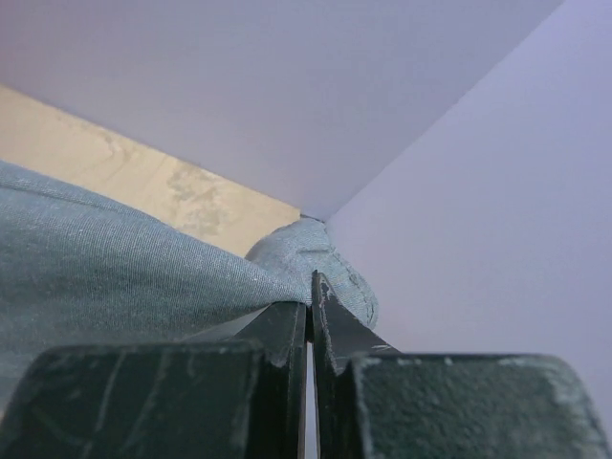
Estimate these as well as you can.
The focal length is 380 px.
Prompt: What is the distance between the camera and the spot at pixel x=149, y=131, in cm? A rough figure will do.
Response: It's roughly 61 cm from the lens.

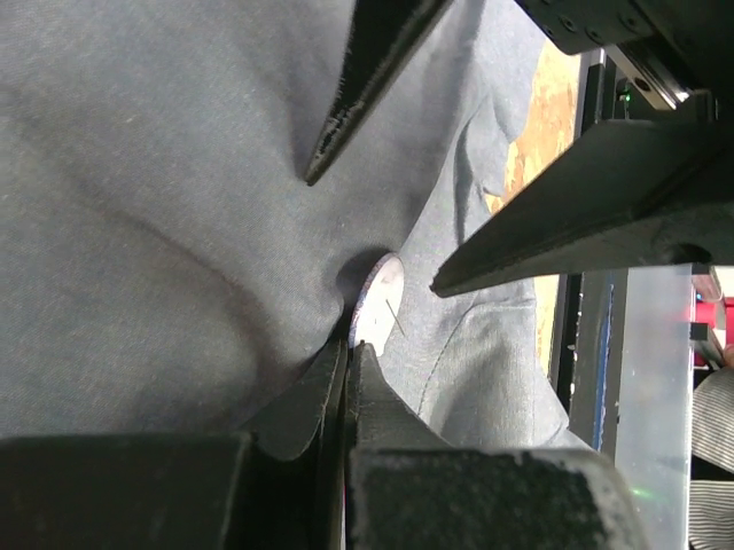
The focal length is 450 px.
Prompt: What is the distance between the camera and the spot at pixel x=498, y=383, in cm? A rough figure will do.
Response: It's roughly 20 cm from the lens.

